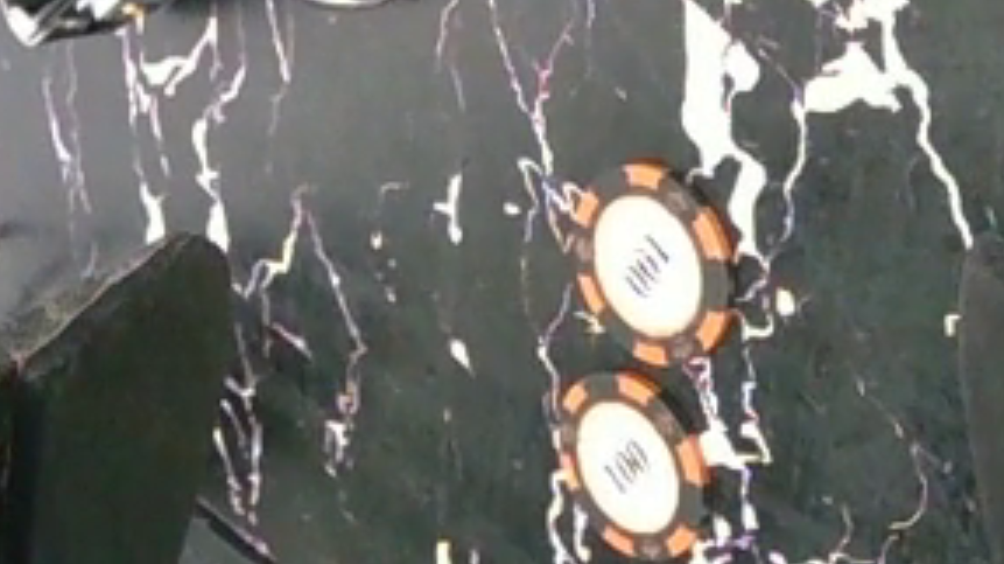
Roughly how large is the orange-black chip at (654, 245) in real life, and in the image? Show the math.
Physical size: about 4.0 cm
Endpoints: (654, 166), (654, 366)
Size in pixels = 366 - 166 = 200 px
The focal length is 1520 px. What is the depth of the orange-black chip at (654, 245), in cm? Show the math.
Distance from the camera = focal length * physical size / size in pixels = 1520 * 4.0 / 200 = 30.4 cm
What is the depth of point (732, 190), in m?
0.279
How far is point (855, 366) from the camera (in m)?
0.268
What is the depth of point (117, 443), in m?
0.119
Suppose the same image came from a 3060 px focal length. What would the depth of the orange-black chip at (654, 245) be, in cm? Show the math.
Distance from the camera = focal length * physical size / size in pixels = 3060 * 4.0 / 200 = 61.2 cm
